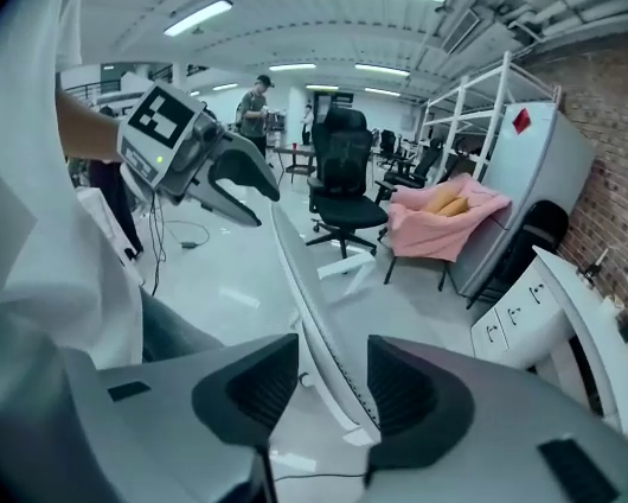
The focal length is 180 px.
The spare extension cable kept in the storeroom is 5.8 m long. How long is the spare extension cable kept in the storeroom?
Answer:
5.8 m
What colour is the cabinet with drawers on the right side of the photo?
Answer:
White
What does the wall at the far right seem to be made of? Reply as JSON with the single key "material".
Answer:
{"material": "brick"}
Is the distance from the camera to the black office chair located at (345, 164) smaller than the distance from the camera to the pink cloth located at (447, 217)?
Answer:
Nope.
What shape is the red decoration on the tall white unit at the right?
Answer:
Diamond
